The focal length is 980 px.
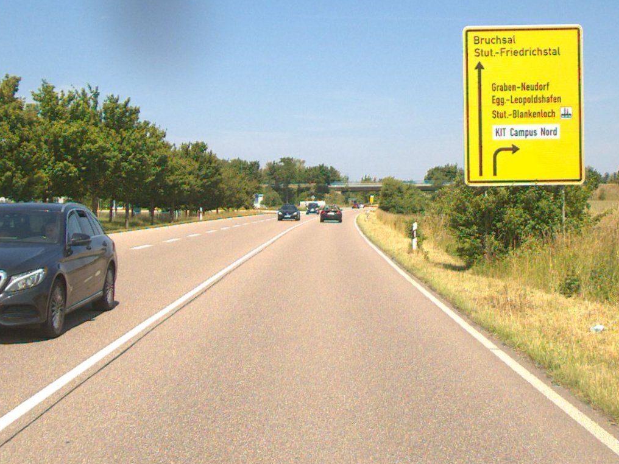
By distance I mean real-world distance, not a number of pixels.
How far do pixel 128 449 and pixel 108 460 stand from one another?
0.98 ft

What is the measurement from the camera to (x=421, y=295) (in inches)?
653

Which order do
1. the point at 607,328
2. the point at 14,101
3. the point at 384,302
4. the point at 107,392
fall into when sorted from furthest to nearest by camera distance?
the point at 14,101
the point at 384,302
the point at 607,328
the point at 107,392

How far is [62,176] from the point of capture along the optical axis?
5380 centimetres

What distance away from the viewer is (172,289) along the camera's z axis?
17067 mm

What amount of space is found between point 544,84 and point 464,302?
9.48 m

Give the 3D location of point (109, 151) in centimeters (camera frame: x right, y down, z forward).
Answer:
(-1132, -438, 5594)

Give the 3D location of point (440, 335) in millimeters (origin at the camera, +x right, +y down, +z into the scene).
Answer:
(1545, 1164, 11581)

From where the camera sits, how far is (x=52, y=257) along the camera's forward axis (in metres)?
11.9

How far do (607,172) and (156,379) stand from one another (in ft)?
53.9

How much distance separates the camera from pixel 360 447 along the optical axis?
6226 millimetres

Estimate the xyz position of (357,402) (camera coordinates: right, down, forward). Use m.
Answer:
(0.37, 1.26, 7.66)

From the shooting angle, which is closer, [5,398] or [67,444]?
[67,444]

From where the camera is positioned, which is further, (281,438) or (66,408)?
(66,408)

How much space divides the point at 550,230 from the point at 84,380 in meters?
12.9

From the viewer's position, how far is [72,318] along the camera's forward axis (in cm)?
1219

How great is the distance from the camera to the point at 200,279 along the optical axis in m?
19.5

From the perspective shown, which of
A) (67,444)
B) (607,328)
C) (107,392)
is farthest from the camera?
(607,328)

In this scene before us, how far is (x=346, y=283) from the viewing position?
1889cm

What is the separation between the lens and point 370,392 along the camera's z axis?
8.04m

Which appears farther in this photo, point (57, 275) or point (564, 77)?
point (564, 77)

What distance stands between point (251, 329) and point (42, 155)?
118 feet

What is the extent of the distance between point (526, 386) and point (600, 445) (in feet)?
6.43
